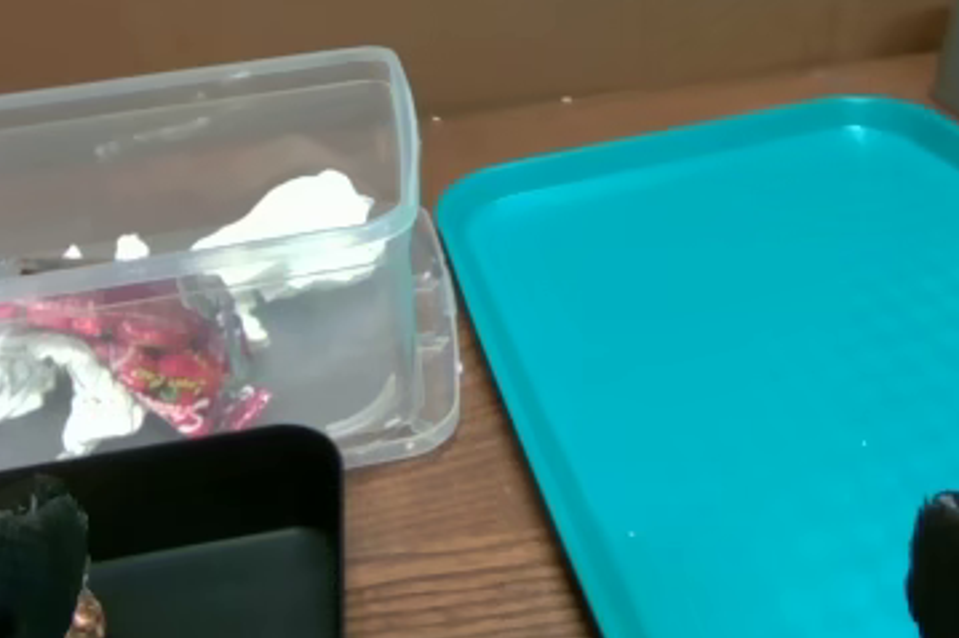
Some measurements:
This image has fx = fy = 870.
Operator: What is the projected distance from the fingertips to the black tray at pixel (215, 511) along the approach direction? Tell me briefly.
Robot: 6.0 inches in the pointing direction.
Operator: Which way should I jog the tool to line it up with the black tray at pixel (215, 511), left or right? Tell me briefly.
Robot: Left, I think.
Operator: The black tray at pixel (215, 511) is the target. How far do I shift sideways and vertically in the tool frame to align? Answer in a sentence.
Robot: Move the gripper 3.8 inches to the left and 5.9 inches down.
